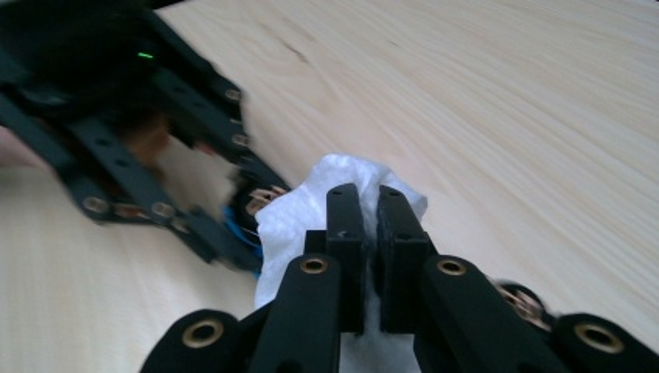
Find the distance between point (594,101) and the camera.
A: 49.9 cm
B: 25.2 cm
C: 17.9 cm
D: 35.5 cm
B
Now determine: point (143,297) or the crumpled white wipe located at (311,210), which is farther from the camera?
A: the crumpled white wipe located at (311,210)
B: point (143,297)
B
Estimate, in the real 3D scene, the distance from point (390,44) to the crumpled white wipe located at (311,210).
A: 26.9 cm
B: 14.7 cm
A
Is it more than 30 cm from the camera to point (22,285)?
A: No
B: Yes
A
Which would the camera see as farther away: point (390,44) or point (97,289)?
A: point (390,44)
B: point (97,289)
A
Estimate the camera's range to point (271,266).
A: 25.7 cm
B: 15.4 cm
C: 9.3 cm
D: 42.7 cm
C
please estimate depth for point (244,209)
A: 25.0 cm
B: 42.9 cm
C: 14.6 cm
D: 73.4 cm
C
